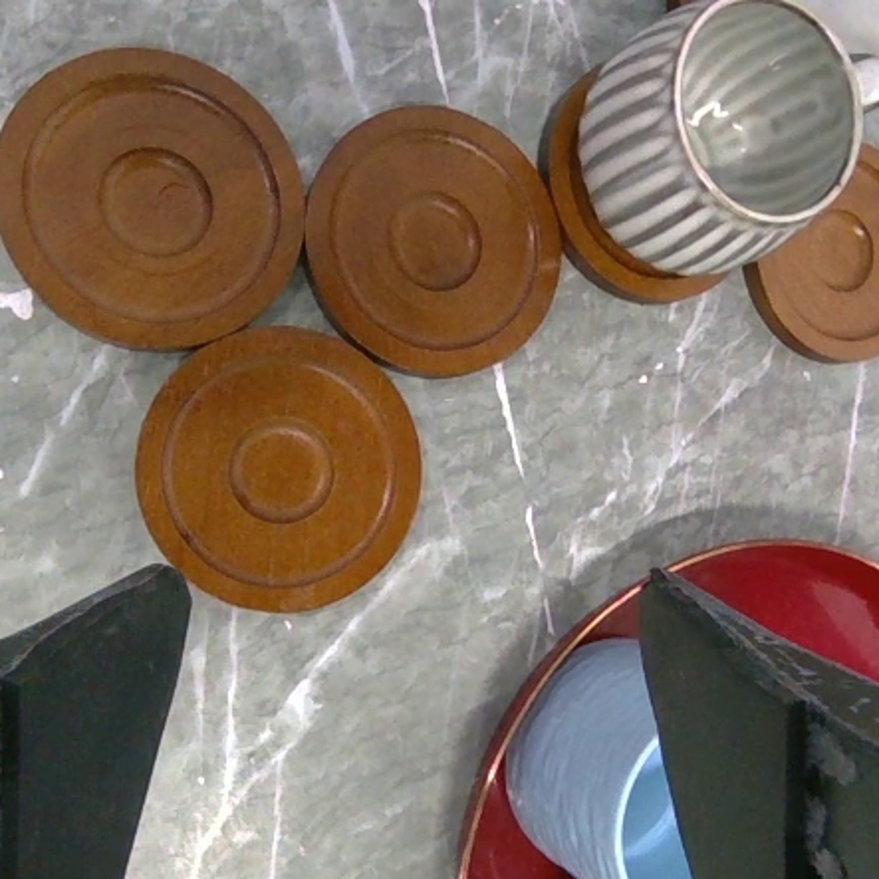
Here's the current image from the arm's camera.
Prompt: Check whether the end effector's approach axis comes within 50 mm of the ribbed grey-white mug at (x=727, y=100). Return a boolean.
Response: False

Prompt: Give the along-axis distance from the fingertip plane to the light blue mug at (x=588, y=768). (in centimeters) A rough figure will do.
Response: Depth-wise, along the approach, the light blue mug at (x=588, y=768) lies in front of the fingers by 3 cm.

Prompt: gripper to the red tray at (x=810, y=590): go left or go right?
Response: For alignment with the red tray at (x=810, y=590), the direction of travel is right.

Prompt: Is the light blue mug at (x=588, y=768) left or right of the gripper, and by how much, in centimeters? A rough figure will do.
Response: Lining my fingers up with the light blue mug at (x=588, y=768) takes a sideways move of 6 cm right.

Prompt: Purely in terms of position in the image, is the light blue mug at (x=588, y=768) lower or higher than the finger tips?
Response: In the image, the light blue mug at (x=588, y=768) appears lower than the finger tips.

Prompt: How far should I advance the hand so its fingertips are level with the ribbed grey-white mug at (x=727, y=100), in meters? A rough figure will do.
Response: The approach depth from the fingertips to the ribbed grey-white mug at (x=727, y=100) is about 0.27 m.

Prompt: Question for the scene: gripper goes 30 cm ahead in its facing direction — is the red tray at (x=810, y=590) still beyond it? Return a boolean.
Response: False

